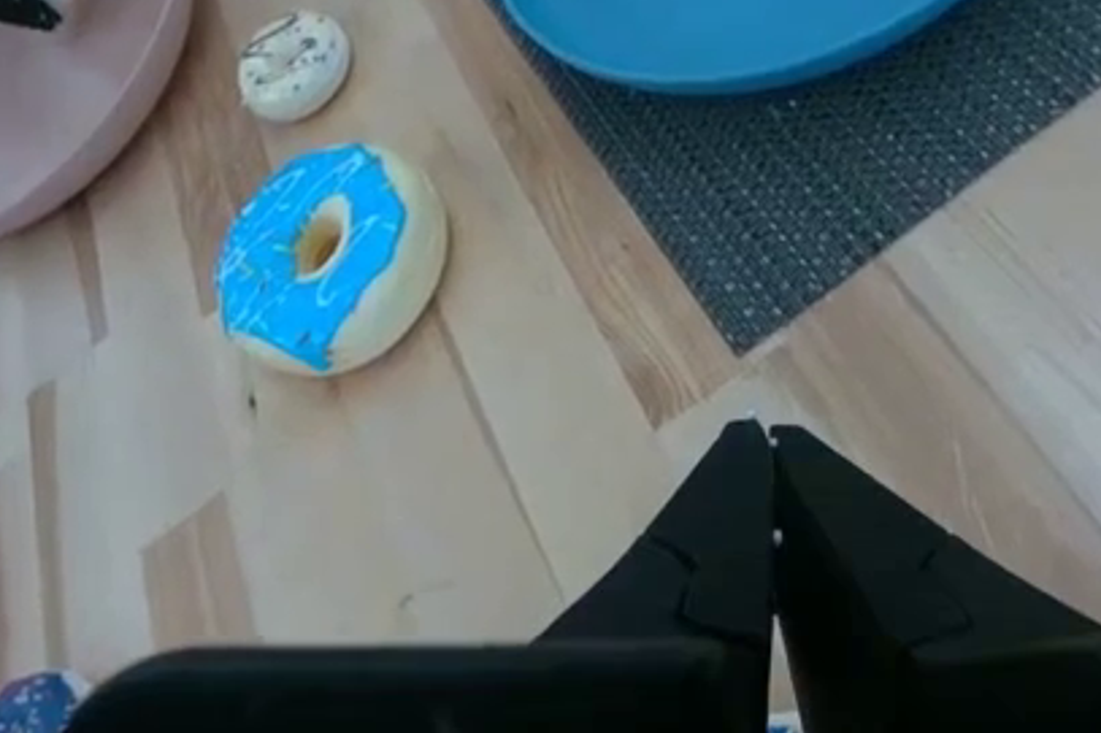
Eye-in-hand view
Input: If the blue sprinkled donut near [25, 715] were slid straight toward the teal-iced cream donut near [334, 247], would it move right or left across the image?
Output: right
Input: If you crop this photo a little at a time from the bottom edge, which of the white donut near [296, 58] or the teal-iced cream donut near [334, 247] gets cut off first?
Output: the teal-iced cream donut
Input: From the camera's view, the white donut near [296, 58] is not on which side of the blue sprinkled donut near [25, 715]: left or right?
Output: left
